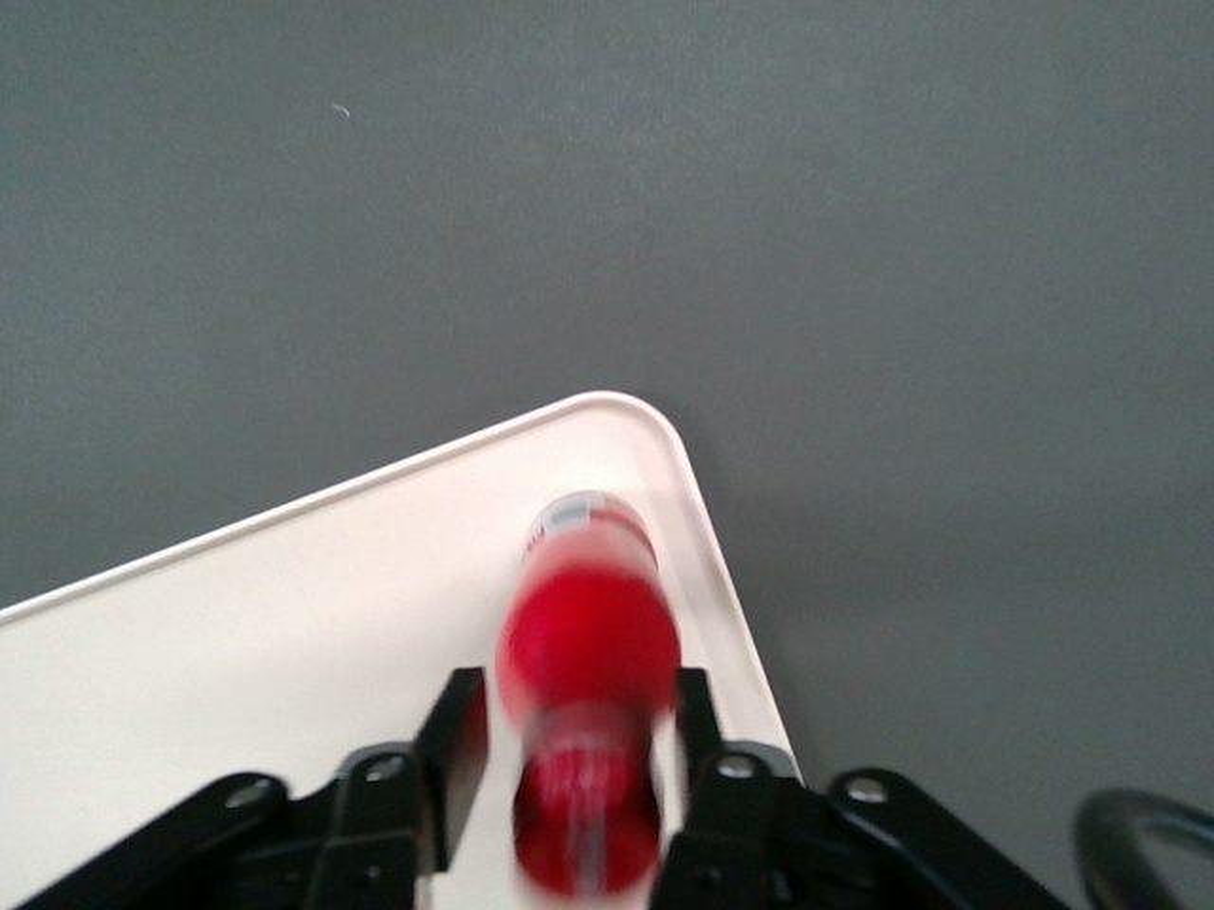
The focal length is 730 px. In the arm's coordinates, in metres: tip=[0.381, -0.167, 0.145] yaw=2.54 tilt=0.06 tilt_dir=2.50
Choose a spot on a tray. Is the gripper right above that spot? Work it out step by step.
Tray: at (289, 639)
Where the gripper would land: (569, 707)
Error right in the image: about -0.121 m
Error up in the image: about -0.042 m (as if seen from straight overhead; perspective puts the point's pixel above the landing spot)
Image right, in the arm's axes = (cos(yaw), sin(yaw)) = (cos(2.54), sin(2.54)) = (-0.824, 0.566)
Image up, in the arm's axes = (-sin(yaw), cos(yaw)) = (-0.566, -0.824)
Move = error right * image right + error up * image up = -0.121 * (-0.824, 0.566) + (-0.042) * (-0.566, -0.824) = (0.123, -0.034) m
Target = tip + move = (0.381, -0.167) + (0.123, -0.034) = (0.504, -0.201) m
Length of the move = sqrt(0.123^2 + (-0.034)^2) = 0.128 m
Lined up (within 0.02 m)? 0.128 >= 0.02, so no
